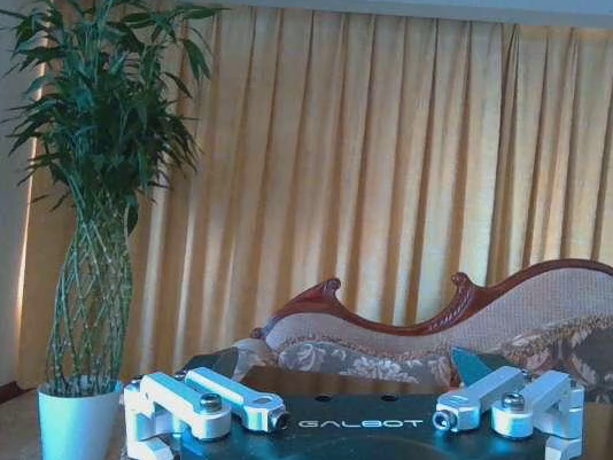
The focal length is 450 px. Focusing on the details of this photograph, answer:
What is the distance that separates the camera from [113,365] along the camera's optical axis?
199.6 centimetres

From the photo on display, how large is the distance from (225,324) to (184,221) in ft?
2.063

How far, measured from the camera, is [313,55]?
2.583m

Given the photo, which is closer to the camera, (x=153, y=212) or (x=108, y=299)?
(x=108, y=299)

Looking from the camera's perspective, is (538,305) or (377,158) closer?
(538,305)

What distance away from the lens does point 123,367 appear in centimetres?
256.2

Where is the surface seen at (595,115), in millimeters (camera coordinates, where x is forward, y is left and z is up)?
(2457, -1600, 637)

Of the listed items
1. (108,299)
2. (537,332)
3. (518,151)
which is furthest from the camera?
(518,151)

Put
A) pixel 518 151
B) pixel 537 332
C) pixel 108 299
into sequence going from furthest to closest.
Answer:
pixel 518 151, pixel 108 299, pixel 537 332

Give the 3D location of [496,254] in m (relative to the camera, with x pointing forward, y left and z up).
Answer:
(2.460, -1.054, -0.134)

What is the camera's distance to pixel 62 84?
6.072 ft

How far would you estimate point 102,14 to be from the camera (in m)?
1.858

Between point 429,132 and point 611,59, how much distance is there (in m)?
1.081

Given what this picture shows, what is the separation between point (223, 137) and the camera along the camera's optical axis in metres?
2.607

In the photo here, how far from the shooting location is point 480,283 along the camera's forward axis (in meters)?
2.379

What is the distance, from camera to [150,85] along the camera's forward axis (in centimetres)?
204.2

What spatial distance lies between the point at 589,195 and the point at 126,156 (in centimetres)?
237.8

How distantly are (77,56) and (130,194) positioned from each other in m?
0.567

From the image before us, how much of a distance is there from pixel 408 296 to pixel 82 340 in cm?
163.2

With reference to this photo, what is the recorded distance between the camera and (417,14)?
8.215 ft

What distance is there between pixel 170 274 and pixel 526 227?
2020 millimetres

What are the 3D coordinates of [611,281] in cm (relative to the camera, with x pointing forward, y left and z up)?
(185.9, -130.2, -22.0)
